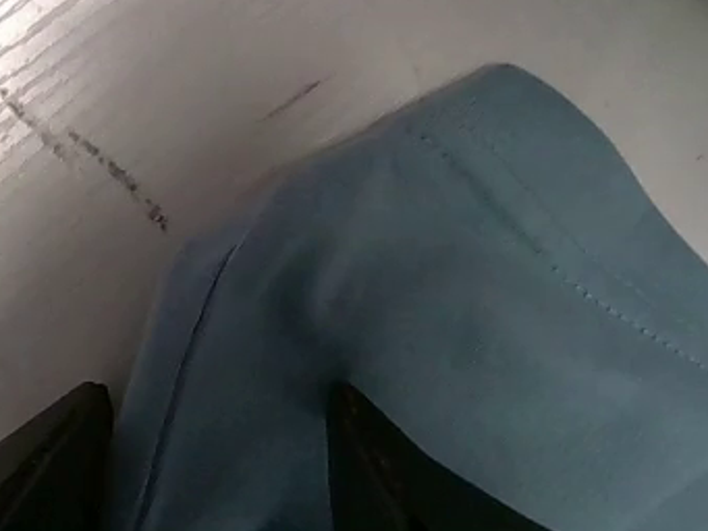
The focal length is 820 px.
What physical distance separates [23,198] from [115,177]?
0.052ft

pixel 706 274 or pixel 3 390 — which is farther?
pixel 706 274

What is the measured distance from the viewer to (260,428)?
14.4 centimetres

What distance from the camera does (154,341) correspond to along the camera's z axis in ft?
0.458

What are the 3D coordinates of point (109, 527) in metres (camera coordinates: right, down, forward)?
(-0.044, 0.047, 0.139)

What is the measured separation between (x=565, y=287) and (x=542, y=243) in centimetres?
1.0

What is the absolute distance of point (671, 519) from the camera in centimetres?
17.6

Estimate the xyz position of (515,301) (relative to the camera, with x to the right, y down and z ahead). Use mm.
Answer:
(30, 7, 155)

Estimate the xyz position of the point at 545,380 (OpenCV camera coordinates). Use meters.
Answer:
(0.036, 0.022, 0.159)

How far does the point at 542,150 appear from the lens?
0.153 metres

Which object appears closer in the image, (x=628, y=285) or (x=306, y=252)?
(x=306, y=252)

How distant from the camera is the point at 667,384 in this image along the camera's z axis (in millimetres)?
169

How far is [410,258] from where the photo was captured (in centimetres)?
14.7

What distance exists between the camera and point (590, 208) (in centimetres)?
15.8

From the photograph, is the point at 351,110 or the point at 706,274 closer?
the point at 351,110

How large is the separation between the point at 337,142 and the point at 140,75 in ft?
0.119

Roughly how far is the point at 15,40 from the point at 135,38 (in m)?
0.019

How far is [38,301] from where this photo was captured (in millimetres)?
139

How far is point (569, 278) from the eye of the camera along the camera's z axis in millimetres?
158

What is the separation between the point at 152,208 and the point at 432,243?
5.0 cm

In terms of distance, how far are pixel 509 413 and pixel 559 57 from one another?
0.067 metres
